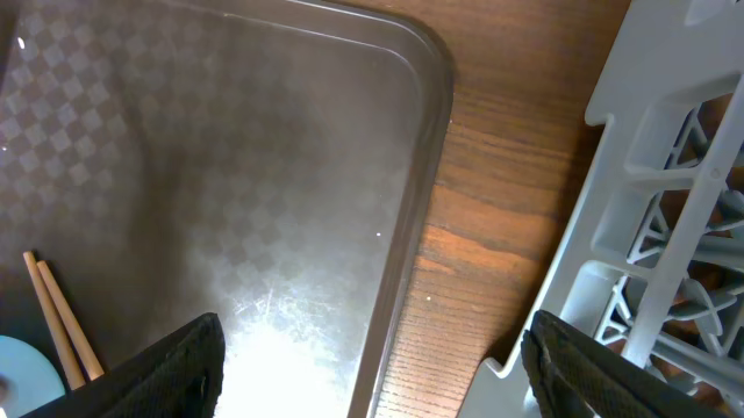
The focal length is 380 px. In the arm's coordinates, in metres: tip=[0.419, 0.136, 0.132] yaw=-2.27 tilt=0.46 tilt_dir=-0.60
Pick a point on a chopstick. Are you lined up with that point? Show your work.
Chopstick: pixel (73, 375)
Where the gripper would land: (381, 271)
Offset right in the image ≈ -0.198 m
Offset up in the image ≈ -0.070 m
Image right, in the arm's axes = (cos(yaw), sin(yaw)) = (cos(-2.27), sin(-2.27)) = (-0.644, -0.765)
Image up, in the arm's axes = (-sin(yaw), cos(yaw)) = (0.765, -0.644)
Move = offset right × image right + offset up × image up = -0.198 × (-0.644, -0.765) + (-0.070) × (0.765, -0.644) = (0.074, 0.197) m
New position = tip + move = (0.419, 0.136) + (0.074, 0.197) = (0.493, 0.333) m
Distance to move = √(0.074² + 0.197²) = 0.210 m
Lined up (within 0.02 m)? 0.210 ≥ 0.02, so no
